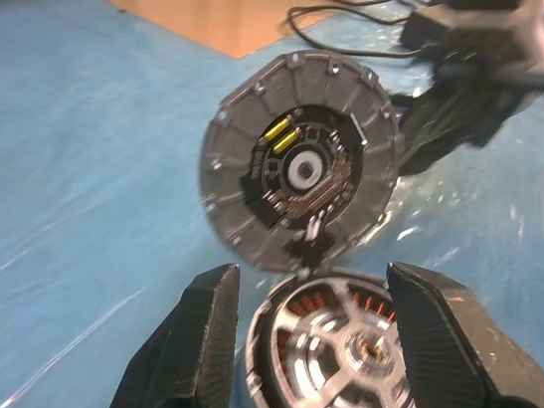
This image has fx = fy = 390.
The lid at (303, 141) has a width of 8.2 centimeters.
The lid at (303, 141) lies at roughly 14.1 centimeters from the camera.
